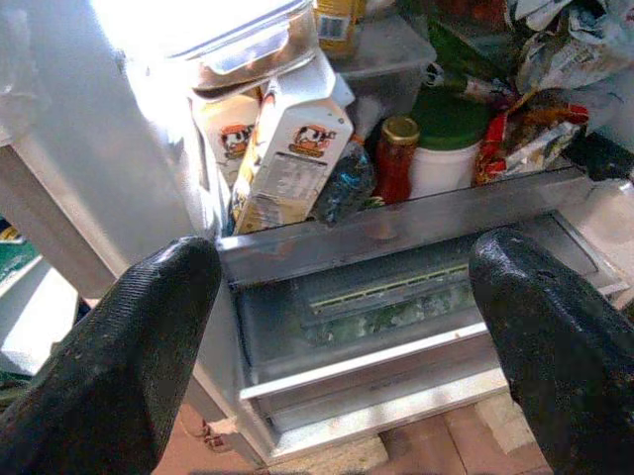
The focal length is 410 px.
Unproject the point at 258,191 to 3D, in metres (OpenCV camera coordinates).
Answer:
(-0.058, -0.043, 0.390)

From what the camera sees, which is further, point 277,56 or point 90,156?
point 277,56

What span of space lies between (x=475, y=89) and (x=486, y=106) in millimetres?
29

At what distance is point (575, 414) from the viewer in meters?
0.062

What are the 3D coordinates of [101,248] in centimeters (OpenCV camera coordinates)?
(-10.9, 0.6, 20.3)

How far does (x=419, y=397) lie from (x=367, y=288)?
27.8cm

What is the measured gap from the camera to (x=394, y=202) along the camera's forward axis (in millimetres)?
447

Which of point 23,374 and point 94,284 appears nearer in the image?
point 94,284

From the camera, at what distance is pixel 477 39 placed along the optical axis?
1.454 ft

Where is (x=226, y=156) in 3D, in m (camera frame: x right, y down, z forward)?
(-0.102, -0.088, 0.447)

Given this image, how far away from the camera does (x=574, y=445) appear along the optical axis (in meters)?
0.063

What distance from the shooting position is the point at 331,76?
331 mm

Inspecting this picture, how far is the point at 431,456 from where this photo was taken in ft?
2.346

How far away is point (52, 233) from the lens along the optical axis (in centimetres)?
18.7

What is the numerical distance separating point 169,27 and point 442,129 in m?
0.270

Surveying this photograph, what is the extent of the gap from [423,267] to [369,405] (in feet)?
0.900

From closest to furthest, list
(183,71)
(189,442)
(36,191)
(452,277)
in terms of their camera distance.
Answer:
1. (36,191)
2. (183,71)
3. (452,277)
4. (189,442)

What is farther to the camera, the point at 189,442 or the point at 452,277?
the point at 189,442

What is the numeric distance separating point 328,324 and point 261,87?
0.277m

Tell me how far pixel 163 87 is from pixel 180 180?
77 mm

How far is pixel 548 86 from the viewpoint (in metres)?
0.415

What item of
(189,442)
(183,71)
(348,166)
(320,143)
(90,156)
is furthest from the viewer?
(189,442)

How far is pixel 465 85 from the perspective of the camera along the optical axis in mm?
401
